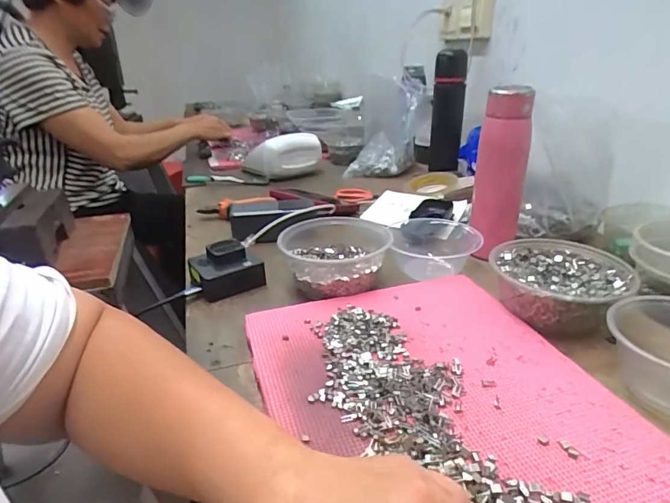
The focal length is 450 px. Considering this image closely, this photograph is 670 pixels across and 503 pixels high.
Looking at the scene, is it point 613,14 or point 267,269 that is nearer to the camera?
point 267,269

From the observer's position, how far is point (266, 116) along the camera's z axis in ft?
5.285

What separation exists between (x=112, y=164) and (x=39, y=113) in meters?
0.184

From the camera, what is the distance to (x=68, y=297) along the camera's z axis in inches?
11.90

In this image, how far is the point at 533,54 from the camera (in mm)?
887

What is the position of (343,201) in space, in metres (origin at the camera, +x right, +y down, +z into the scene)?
(0.017, -0.094, 0.848)

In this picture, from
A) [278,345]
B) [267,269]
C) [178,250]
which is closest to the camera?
[278,345]

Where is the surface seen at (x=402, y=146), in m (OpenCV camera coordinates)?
(0.152, -0.236, 1.009)

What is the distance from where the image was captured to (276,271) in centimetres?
59.1

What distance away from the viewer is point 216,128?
1.293 metres

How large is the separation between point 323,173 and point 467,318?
687 millimetres

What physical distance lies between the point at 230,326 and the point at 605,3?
94.5 centimetres

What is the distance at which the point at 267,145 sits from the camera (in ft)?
3.345

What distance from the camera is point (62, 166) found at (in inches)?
42.43

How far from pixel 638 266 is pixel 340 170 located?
69.3 centimetres

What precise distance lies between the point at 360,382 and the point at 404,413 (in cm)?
4.8

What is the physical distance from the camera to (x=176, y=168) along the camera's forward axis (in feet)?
6.897

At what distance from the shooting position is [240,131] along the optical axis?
62.85 inches

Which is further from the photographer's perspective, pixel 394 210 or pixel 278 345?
pixel 394 210

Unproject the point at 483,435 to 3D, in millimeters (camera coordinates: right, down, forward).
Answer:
(110, 136, 329)

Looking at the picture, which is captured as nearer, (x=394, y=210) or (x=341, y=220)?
(x=341, y=220)

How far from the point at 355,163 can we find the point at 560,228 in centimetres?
52.2

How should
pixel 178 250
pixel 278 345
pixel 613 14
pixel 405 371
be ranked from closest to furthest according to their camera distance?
pixel 405 371 < pixel 278 345 < pixel 613 14 < pixel 178 250
